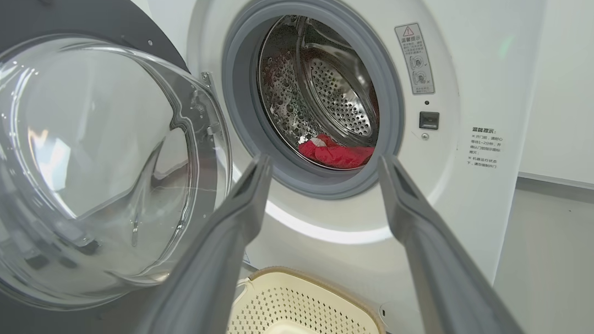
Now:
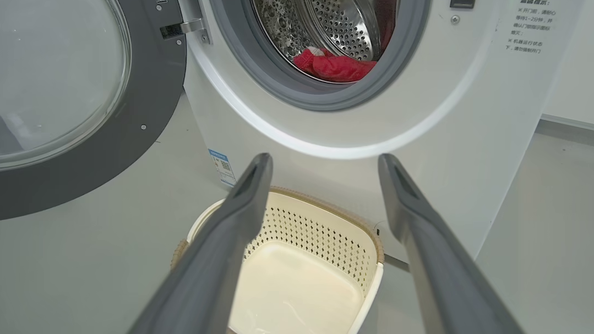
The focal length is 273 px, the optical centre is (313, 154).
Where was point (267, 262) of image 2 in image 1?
out of view
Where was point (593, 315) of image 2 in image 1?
out of view
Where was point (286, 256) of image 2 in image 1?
out of view
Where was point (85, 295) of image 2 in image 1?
out of view
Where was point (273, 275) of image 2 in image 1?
out of view
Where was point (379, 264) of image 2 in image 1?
out of view
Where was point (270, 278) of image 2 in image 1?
out of view
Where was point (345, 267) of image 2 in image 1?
out of view
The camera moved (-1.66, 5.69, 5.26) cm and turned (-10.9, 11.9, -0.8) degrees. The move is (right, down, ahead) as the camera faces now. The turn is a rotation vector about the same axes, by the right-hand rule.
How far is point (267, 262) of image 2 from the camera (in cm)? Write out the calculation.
In image 1: out of view, so can't triangulate
Depth by eye ~ 53.5 cm
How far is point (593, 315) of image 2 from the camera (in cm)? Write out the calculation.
In image 1: out of view, so can't triangulate
Depth by eye ~ 41.8 cm
